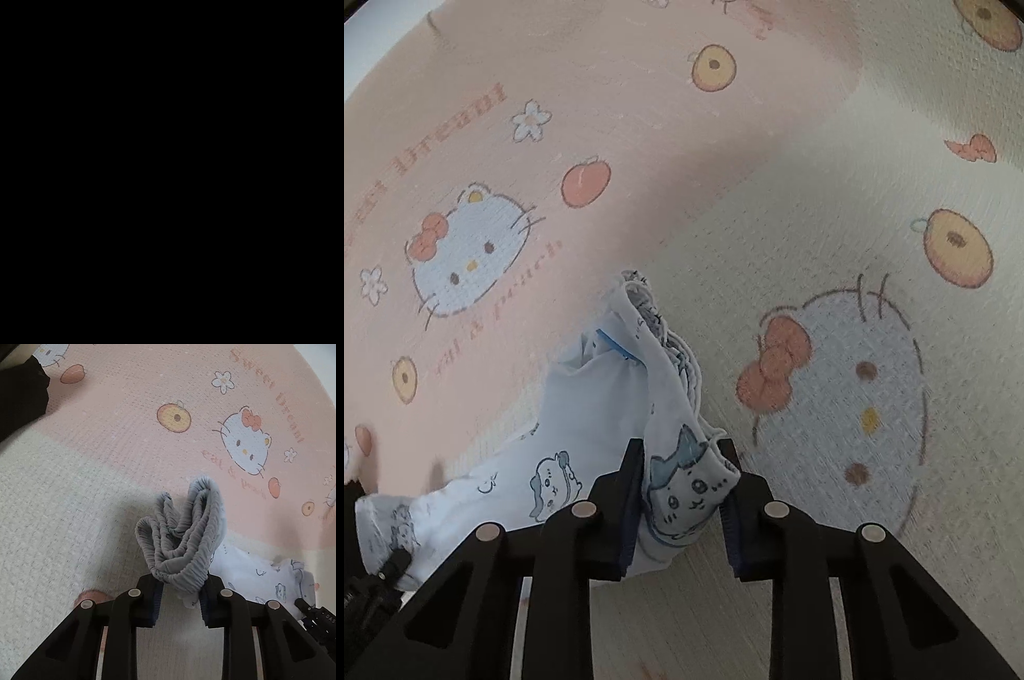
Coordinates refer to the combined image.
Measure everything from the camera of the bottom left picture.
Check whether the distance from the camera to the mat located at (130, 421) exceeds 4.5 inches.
Yes

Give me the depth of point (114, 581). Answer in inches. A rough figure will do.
5

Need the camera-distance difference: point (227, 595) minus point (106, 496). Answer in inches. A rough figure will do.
-3

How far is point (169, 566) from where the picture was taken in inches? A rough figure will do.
4

